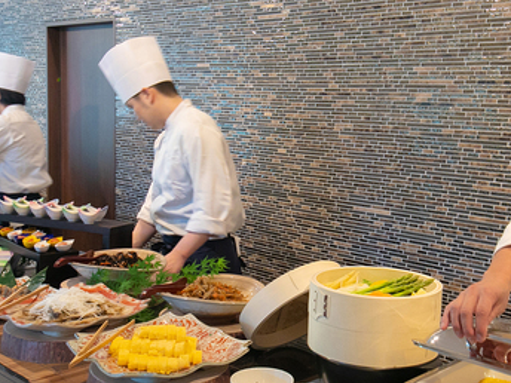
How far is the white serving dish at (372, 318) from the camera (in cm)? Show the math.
Opposite edges: (308, 318), (440, 318)
True size ~ 27.6 cm
Size in the image = 440 - 308 = 132 px
Focal length ~ 630 px
Distance = focal length * true size / size in the image = 630 * 27.6 / 132 = 131.7 cm
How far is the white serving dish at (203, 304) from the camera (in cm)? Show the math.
Opposite edges: (161, 295), (263, 287)
True size ~ 29.8 cm
Size in the image = sqrt((263 - 161)**2 + (295 - 287)**2) = 102 px
Distance = focal length * true size / size in the image = 630 * 29.8 / 102 = 184.1 cm
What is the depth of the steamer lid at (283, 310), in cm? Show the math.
Opposite edges: (242, 332), (340, 265)
True size ~ 30.9 cm
Size in the image = sqrt((340 - 242)**2 + (332 - 265)**2) = 119 px
Distance = focal length * true size / size in the image = 630 * 30.9 / 119 = 163.6 cm
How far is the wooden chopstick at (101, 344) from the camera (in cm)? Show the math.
Opposite edges: (69, 363), (134, 322)
True size ~ 18.9 cm
Size in the image = sqrt((134 - 69)**2 + (363 - 322)**2) = 77 px
Distance = focal length * true size / size in the image = 630 * 18.9 / 77 = 154.6 cm
